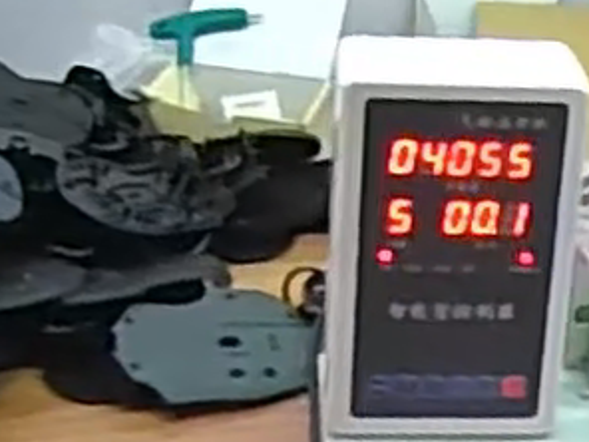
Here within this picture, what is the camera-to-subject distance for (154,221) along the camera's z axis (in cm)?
81.2

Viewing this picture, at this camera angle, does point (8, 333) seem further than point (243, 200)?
No

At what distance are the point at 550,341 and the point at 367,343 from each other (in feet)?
0.283

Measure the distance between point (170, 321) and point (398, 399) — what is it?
148 millimetres

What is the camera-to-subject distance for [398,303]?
0.625 meters

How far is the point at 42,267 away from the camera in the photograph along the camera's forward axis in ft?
2.491

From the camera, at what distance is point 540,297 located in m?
0.625

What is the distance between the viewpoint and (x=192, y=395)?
71.1 cm

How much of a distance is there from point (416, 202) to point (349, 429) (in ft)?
0.383

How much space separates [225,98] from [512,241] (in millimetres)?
469

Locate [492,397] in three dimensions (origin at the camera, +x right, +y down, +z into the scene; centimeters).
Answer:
(9.2, 8.2, 64.2)

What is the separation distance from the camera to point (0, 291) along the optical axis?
0.735 meters

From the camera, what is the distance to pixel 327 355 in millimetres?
648

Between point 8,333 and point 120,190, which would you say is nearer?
point 8,333

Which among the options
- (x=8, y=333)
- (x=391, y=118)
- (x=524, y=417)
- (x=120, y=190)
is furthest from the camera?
(x=120, y=190)

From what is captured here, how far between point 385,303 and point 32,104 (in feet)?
1.300

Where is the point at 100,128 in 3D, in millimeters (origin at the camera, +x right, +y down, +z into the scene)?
(-128, -62, 929)

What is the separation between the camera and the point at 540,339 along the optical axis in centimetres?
63.6

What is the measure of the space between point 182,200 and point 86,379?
16.3cm

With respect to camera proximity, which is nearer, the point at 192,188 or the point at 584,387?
the point at 584,387

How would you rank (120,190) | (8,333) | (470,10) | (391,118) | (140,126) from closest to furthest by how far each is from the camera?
(391,118) < (8,333) < (120,190) < (140,126) < (470,10)

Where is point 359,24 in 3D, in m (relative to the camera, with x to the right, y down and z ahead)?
(0.052, -0.157, 1.099)

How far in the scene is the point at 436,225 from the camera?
2.003 feet
